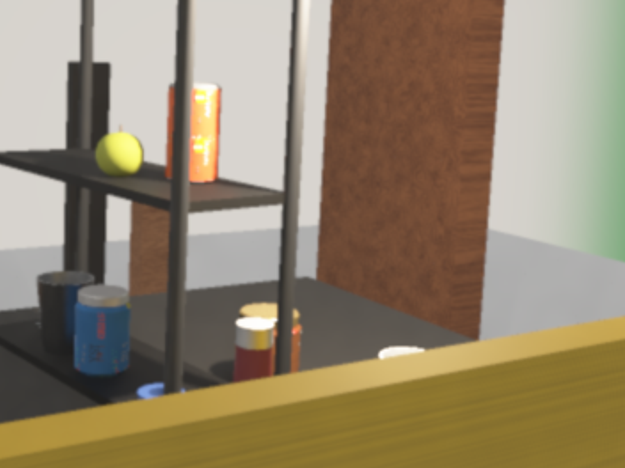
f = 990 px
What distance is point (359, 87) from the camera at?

Depth: 2.45 metres.

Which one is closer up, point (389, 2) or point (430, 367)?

It looks like point (430, 367) is nearer.

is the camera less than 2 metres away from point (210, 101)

Yes.

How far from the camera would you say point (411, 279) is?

That's 2.35 metres.

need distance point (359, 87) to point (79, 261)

It comes to 1.11 metres.

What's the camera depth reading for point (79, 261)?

About 1.54 metres from the camera.

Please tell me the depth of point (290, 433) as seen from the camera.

Approximately 0.28 metres.

